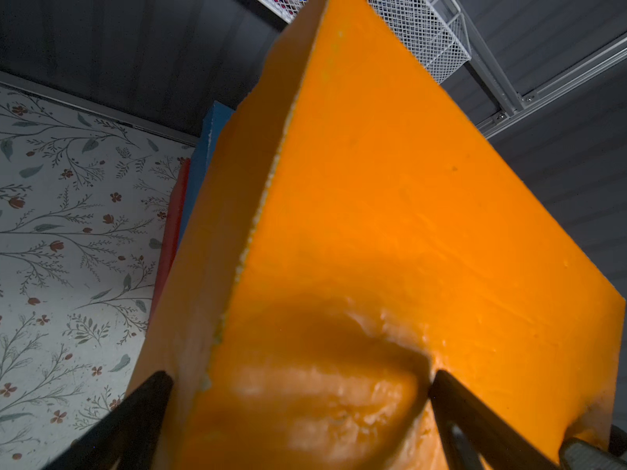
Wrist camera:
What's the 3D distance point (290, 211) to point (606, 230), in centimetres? 76.5 centimetres
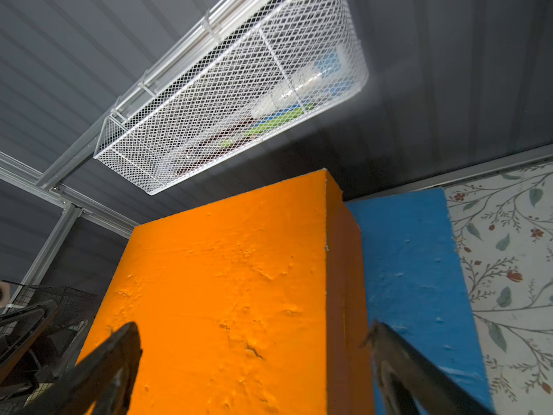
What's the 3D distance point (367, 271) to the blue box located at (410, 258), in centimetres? 4.3 centimetres
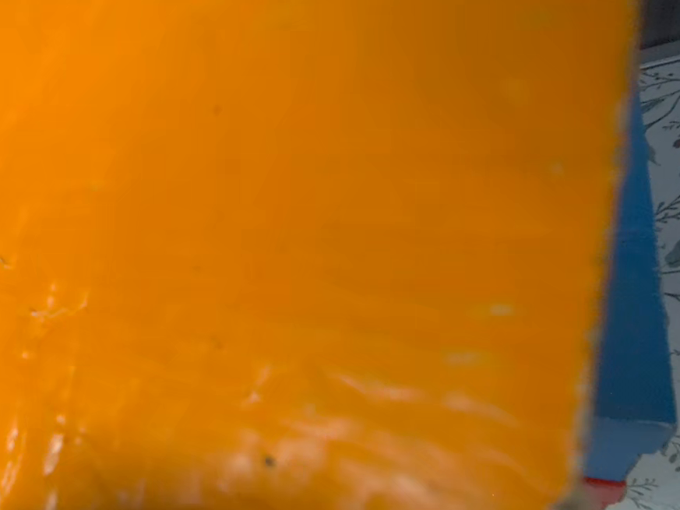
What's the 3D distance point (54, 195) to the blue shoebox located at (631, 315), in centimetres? 25.3 centimetres
